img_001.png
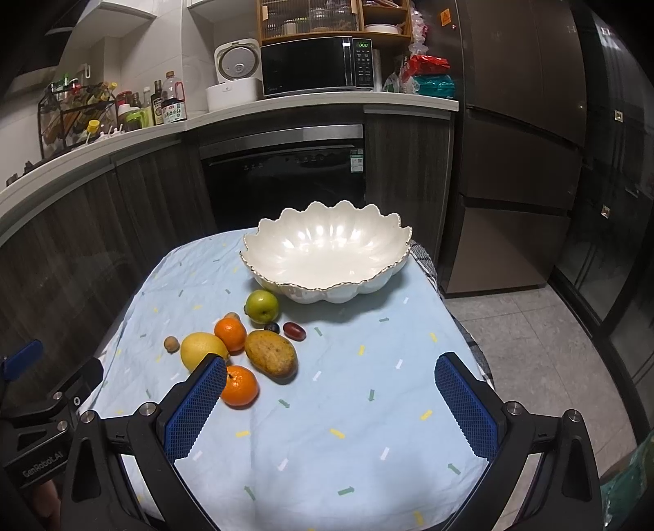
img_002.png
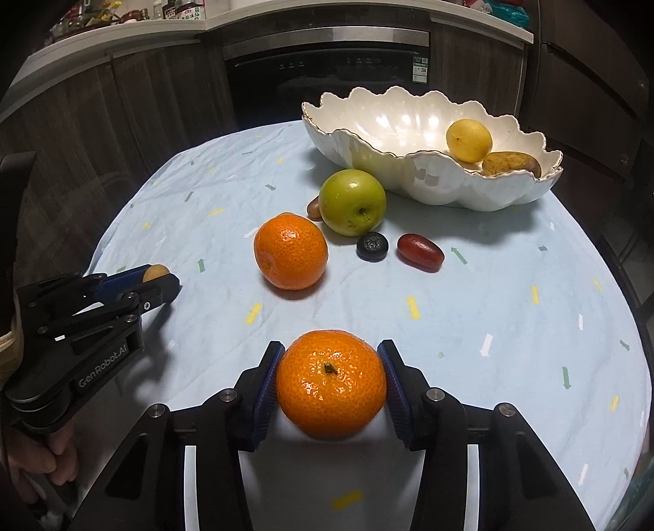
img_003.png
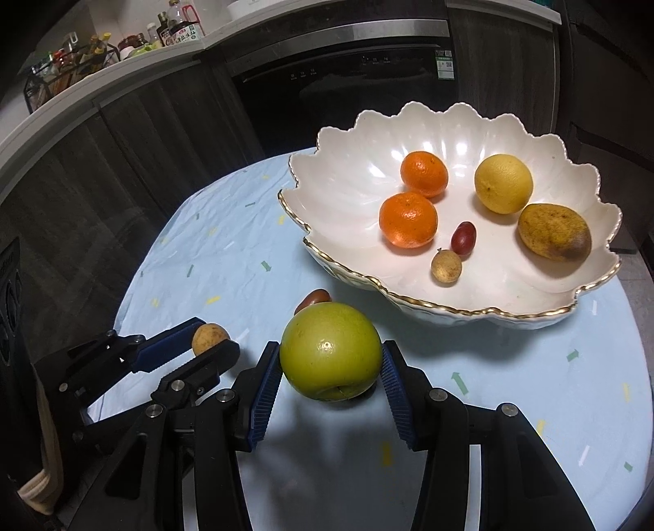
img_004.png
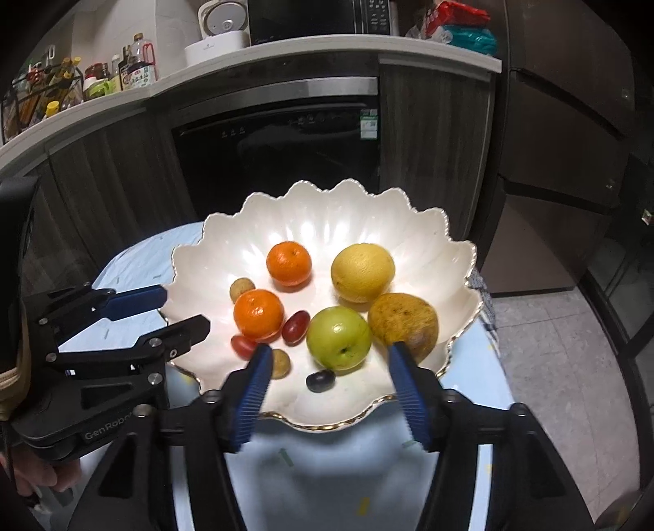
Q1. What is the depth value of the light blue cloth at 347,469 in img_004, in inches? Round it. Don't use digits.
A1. five inches

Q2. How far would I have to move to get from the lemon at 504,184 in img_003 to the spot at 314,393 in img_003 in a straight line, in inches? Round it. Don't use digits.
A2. eight inches

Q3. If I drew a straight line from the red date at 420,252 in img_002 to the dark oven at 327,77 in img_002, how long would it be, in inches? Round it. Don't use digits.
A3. twenty-seven inches

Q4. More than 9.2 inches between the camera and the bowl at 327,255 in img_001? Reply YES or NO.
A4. YES

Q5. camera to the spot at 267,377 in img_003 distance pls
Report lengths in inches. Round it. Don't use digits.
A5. four inches

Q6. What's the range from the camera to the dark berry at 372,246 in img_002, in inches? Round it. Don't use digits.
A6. six inches

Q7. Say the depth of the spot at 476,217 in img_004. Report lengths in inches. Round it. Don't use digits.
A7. twenty-nine inches

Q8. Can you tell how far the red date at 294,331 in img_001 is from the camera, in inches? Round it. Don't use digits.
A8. thirteen inches

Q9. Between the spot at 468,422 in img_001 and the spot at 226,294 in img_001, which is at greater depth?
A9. the spot at 226,294 in img_001

